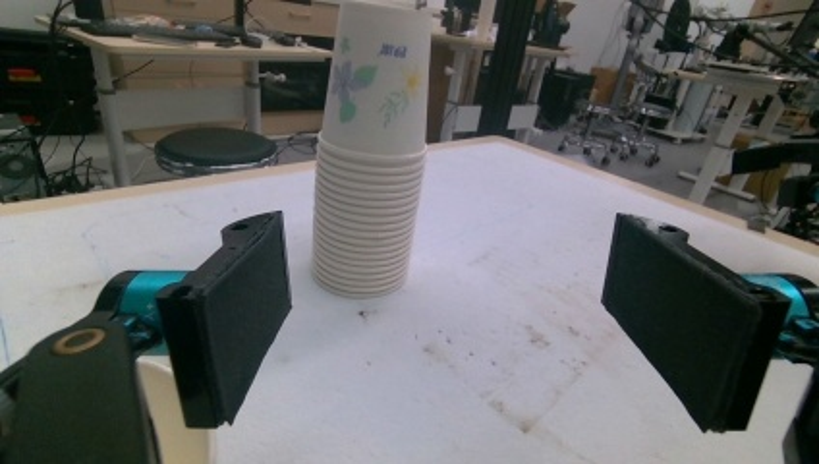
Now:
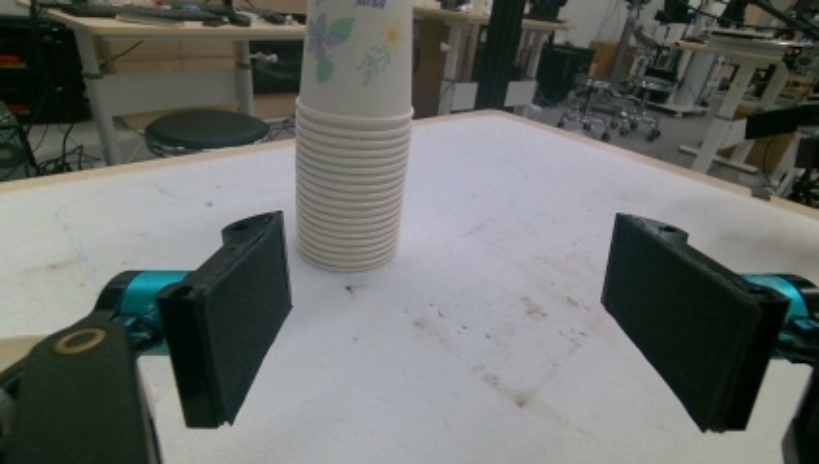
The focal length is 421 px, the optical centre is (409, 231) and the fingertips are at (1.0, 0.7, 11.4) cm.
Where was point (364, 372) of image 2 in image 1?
[377, 395]
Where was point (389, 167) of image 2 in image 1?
[402, 200]
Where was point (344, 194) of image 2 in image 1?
[360, 224]
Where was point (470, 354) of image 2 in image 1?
[477, 380]
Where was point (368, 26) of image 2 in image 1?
[390, 73]
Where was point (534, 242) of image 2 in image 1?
[537, 272]
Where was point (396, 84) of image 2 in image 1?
[413, 124]
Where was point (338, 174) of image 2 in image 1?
[356, 206]
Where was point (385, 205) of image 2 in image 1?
[397, 236]
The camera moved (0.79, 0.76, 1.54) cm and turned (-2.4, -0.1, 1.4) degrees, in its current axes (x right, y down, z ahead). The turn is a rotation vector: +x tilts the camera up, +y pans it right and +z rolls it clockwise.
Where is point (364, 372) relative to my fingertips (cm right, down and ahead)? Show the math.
In image 1: (377, 395)
Lens distortion: small
Corrected for the turn = (377, 395) rotated by (2.4, 0.1, -1.4) degrees = (382, 376)
Disparity in x = 382 − 364 = 18 px
Pixels from centre = 382 − 409 = -27 px
Depth = (focal length × move right − pixels from centre × move ahead) / disparity = (421 × 0.79 − (-27) × 1.54) / 18 = (332.59 − (-41.58)) / 18 = 374.17 / 18 = 20.8 cm
Right of the camera = (x − centre x) × depth / focal length = (364 − 409) × 20.8 / 421 = -2.2 cm
Down from the camera = (y − centre y) × depth / focal length = (372 − 231) × 20.8 / 421 = 7.0 cm
From the fingertips = (right, down, depth) − fingertips = (-2.2, 7.0, 20.8) − (1.0, 0.7, 11.4) = (-3.2, 6.3, 9.4) cm
Between the fingers? no
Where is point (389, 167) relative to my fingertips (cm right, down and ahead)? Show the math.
In image 1: (402, 200)
Lens distortion: small
Corrected for the turn = (402, 200) rotated by (2.4, 0.1, -1.4) degrees = (402, 182)
Disparity in y = 182 − 167 = 15 px
Pixels from centre = 182 − 231 = -49 px
Depth = (focal length × move down − pixels from centre × move ahead) / disparity = (421 × 0.76 − (-49) × 1.54) / 15 = (319.96 − (-75.46)) / 15 = 395.42 / 15 = 26.4 cm
Right of the camera = (x − centre x) × depth / focal length = (389 − 409) × 26.4 / 421 = -1.3 cm
Down from the camera = (y − centre y) × depth / focal length = (167 − 231) × 26.4 / 421 = -4.0 cm
From the fingertips = (right, down, depth) − fingertips = (-1.3, -4.0, 26.4) − (1.0, 0.7, 11.4) = (-2.3, -4.7, 15.0) cm
Between the fingers? no
